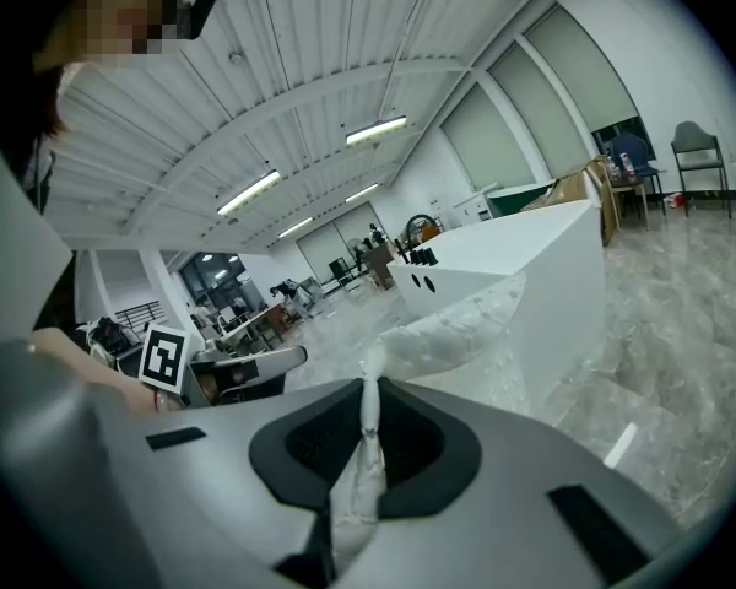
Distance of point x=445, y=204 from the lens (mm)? 4563 millimeters
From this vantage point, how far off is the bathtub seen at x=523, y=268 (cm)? 40.1 centimeters
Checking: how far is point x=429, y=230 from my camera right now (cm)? 510.8 centimeters
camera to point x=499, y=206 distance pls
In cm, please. 242.7 centimeters
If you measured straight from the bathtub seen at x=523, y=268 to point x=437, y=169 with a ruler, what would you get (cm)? 501.8 centimeters
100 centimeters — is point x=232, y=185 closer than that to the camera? nope
